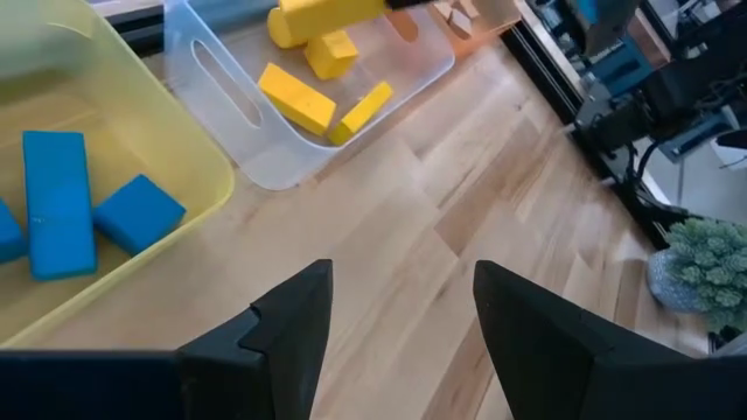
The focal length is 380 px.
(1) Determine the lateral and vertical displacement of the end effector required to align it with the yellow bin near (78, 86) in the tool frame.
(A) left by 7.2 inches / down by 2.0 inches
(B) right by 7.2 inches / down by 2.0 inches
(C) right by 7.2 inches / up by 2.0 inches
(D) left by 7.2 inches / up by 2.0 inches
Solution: (D) left by 7.2 inches / up by 2.0 inches
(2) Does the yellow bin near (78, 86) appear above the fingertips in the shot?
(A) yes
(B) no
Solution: (A) yes
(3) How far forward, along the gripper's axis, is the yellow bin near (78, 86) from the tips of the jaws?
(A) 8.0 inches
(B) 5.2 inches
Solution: (B) 5.2 inches
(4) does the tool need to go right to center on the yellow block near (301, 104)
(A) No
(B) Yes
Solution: (A) No
